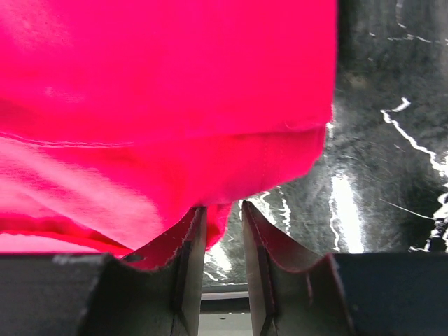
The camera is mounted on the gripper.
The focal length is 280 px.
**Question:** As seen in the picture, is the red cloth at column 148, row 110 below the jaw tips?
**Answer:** no

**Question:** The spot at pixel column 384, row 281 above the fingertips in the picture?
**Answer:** no

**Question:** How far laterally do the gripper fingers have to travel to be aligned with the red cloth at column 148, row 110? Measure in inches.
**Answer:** left by 1.2

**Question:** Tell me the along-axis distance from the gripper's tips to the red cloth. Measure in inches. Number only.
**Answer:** 0.6

